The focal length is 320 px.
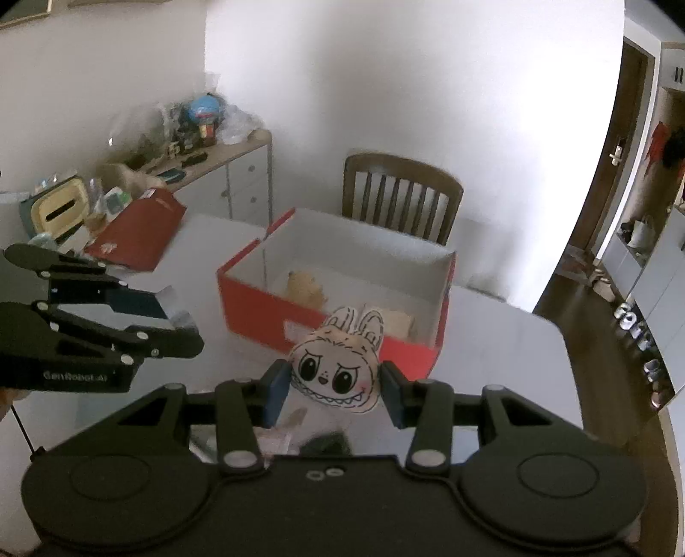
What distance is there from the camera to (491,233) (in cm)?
114.9

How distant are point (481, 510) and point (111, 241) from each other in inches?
27.96

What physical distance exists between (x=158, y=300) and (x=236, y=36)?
1.320m

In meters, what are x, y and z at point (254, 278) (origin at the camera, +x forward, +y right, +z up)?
(0.469, -0.122, 0.022)

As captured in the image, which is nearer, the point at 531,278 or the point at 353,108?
the point at 353,108

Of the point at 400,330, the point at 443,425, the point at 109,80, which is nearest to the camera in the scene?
the point at 443,425

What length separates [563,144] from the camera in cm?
82.3

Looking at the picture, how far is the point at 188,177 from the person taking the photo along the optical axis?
839mm

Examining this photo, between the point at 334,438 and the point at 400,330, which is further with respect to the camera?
the point at 400,330

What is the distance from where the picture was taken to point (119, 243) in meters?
0.534

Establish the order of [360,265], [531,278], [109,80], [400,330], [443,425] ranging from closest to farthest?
1. [443,425]
2. [400,330]
3. [360,265]
4. [109,80]
5. [531,278]

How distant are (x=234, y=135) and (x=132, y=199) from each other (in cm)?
52.8

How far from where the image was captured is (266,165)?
4.063 feet

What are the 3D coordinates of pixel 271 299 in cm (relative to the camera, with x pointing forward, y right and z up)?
(35.8, -7.3, -0.7)

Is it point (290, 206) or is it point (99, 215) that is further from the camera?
point (290, 206)

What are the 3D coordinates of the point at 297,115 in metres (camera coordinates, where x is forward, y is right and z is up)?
(1.115, -0.150, 0.701)

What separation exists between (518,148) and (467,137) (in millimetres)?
191

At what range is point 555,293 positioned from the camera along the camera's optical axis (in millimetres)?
1894

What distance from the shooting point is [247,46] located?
96.6cm

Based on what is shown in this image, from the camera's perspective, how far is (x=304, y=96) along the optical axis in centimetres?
105.9

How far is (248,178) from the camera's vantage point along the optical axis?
114.0cm

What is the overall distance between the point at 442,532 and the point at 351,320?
0.120 meters

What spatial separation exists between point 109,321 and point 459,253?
48.40 inches
